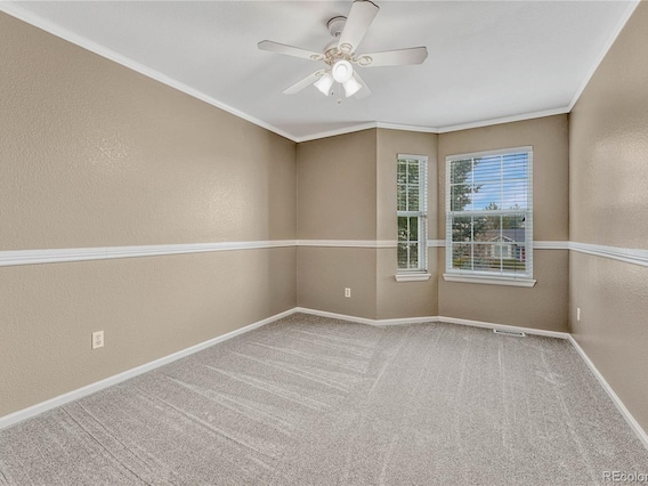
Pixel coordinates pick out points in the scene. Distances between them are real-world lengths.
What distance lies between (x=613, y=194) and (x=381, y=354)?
2.10m

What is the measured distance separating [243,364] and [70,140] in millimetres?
2093

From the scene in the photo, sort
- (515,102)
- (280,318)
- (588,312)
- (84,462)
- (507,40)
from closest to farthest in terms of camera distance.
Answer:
1. (84,462)
2. (507,40)
3. (588,312)
4. (515,102)
5. (280,318)

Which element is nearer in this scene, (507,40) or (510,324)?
(507,40)

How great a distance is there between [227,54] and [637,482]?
3389mm

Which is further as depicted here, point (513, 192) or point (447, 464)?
point (513, 192)

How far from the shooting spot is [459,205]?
3.97 meters

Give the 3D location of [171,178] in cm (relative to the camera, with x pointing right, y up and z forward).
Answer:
(-135, 57, 270)

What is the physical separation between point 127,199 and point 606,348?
369cm

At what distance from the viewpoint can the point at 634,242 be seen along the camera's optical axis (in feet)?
6.08

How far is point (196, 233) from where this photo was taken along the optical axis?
2948 mm

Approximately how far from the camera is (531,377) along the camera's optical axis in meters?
2.50

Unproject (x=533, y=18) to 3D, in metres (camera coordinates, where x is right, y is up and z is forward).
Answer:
(1.27, 1.37, 1.97)

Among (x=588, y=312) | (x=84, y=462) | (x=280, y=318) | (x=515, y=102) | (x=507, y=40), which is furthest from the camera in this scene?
(x=280, y=318)

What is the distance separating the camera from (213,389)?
223 centimetres

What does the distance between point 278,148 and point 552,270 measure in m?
3.47

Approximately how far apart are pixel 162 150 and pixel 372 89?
195 centimetres

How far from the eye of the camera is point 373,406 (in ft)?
6.80

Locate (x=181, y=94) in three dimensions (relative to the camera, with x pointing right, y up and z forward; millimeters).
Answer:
(-1285, 1339, 2768)

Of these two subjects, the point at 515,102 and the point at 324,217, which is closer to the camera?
the point at 515,102

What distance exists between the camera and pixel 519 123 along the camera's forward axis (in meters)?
3.61

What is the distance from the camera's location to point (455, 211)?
13.1 feet

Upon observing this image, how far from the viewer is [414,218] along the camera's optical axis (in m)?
4.06
